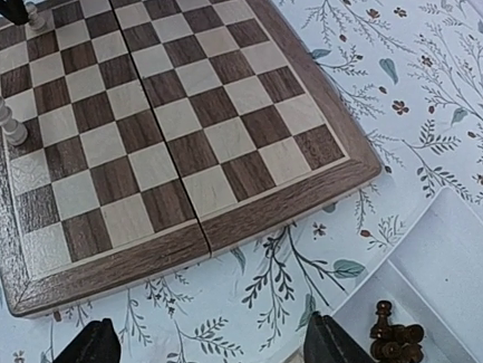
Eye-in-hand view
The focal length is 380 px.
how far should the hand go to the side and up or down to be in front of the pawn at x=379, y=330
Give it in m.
right 0.118 m / down 0.121 m
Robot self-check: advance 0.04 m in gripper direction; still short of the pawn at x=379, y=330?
yes
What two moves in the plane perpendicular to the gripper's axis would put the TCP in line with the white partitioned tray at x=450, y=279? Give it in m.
right 0.193 m / down 0.114 m
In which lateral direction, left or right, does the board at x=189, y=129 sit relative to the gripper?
left
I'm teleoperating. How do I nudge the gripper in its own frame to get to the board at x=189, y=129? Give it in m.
left 0.012 m / down 0.022 m / forward 0.193 m
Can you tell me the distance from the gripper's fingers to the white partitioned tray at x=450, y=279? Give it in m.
about 0.250 m
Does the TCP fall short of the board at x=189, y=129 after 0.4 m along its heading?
no
